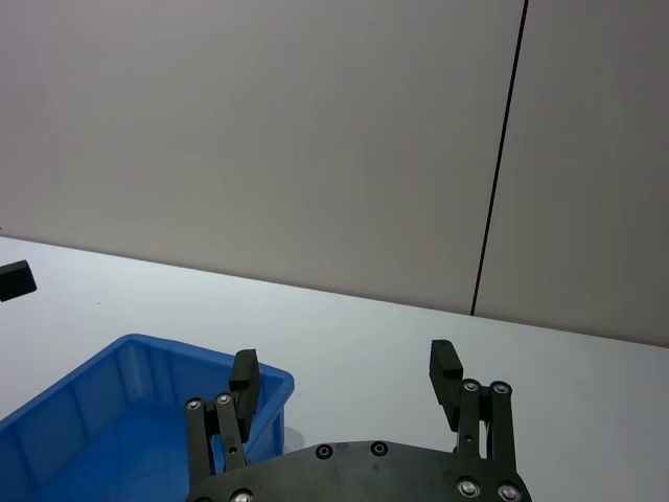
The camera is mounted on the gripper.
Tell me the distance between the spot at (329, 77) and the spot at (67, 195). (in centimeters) 51.7 centimeters.
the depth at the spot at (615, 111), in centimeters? 44.0 centimeters.
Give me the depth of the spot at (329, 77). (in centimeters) 51.8 centimeters.
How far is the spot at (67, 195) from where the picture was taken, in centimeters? 71.6 centimeters.
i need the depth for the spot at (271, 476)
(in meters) 0.099 meters.
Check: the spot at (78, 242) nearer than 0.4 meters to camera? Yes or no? No.
